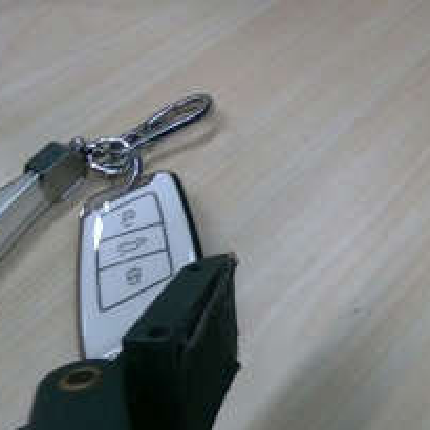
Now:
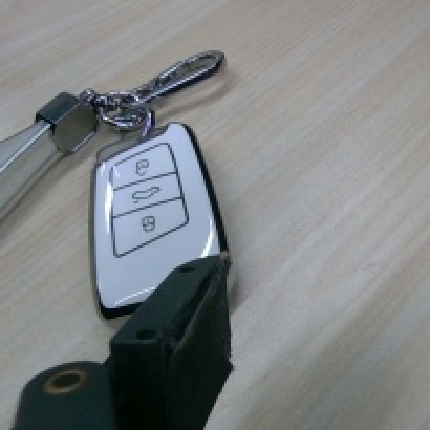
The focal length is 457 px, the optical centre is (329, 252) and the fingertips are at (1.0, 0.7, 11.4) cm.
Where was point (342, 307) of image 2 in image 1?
[328, 354]
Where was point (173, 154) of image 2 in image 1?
[159, 203]
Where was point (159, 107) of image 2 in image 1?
[147, 152]
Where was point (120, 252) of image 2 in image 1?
[105, 307]
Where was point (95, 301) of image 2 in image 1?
[79, 353]
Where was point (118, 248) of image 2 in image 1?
[103, 302]
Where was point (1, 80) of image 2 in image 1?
out of view
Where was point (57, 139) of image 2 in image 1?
[46, 188]
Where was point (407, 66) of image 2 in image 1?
[394, 105]
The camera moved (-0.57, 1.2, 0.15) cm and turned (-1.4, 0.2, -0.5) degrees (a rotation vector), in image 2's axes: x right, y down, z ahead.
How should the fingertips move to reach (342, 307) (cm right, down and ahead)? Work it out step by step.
Same point in image 1: (328, 354)
Lens distortion: small
Corrected for the turn = (328, 354) rotated by (1.4, -0.2, 0.5) degrees = (326, 342)
Disparity in y = 342 - 307 = 35 px
Pixels from centre = 342 - 252 = 90 px
Depth = (focal length * move down - pixels from centre * move ahead) / disparity = (457 * 1.2 - 90 * 0.15) / 35 = (548.4 - 13.5) / 35 = 534.9 / 35 = 15.3 cm
Right of the camera = (x - centre x) * depth / focal length = (342 - 329) * 15.3 / 457 = 0.4 cm
Down from the camera = (y - centre y) * depth / focal length = (307 - 252) * 15.3 / 457 = 1.8 cm
From the fingertips = (right, down, depth) - fingertips = (0.4, 1.8, 15.3) - (1.0, 0.7, 11.4) = (-0.6, 1.1, 3.9) cm
Between the fingers? no
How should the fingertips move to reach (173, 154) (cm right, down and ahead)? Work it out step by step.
Same point in image 1: (159, 203)
Lens distortion: small
Corrected for the turn = (159, 203) rotated by (1.4, -0.2, 0.5) degrees = (157, 190)
Disparity in y = 190 - 154 = 36 px
Pixels from centre = 190 - 252 = -62 px
Depth = (focal length * move down - pixels from centre * move ahead) / disparity = (457 * 1.2 - (-62) * 0.15) / 36 = (548.4 - (-9.3)) / 36 = 557.7 / 36 = 15.5 cm
Right of the camera = (x - centre x) * depth / focal length = (173 - 329) * 15.5 / 457 = -5.3 cm
Down from the camera = (y - centre y) * depth / focal length = (154 - 252) * 15.5 / 457 = -3.3 cm
From the fingertips = (right, down, depth) - fingertips = (-5.3, -3.3, 15.5) - (1.0, 0.7, 11.4) = (-6.3, -4.0, 4.1) cm
Between the fingers? no
